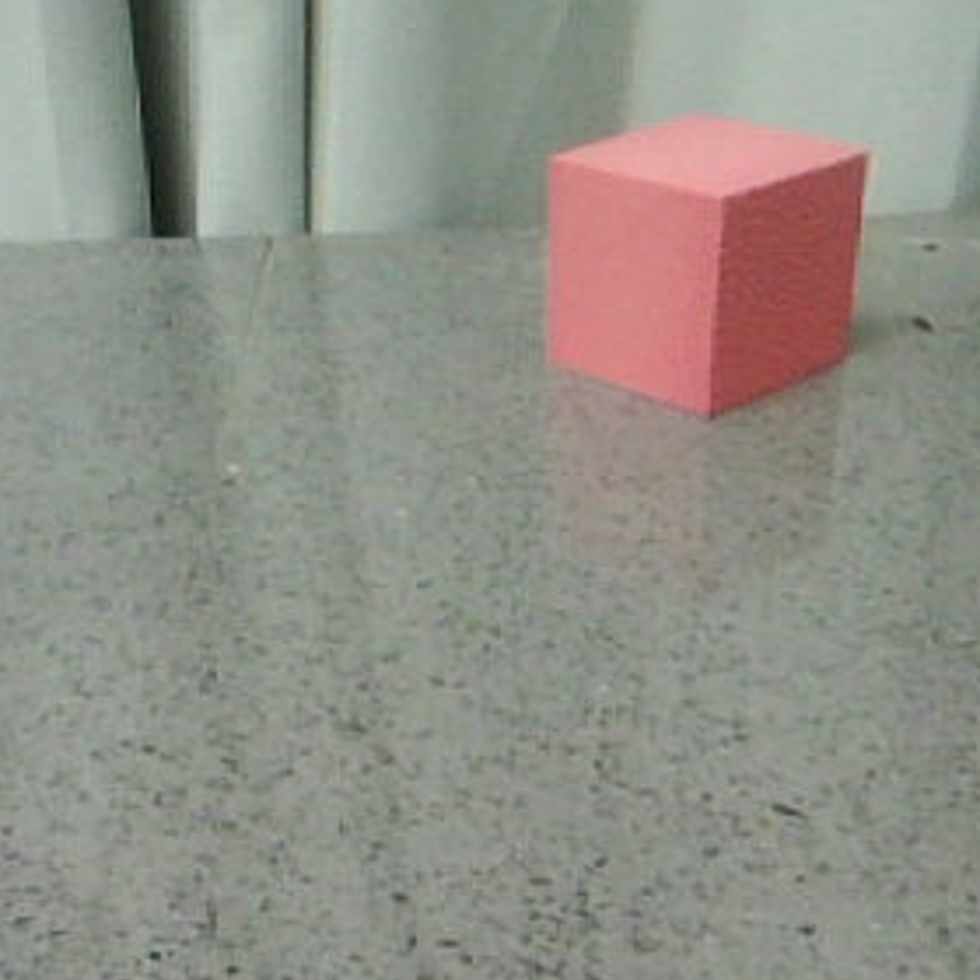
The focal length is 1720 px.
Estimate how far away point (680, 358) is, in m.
0.467
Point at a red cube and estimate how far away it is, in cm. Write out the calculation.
Location: (698, 229)
Endpoints: (550, 249), (853, 278)
Size in pixels = sqrt((853 - 550)**2 + (278 - 249)**2) = 304 px
Actual size ~ 8.4 cm
Depth = focal length * actual size / size in pixels = 1720 * 8.4 / 304 = 47.5 cm
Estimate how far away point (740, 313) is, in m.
0.459
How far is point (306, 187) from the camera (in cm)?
62.3
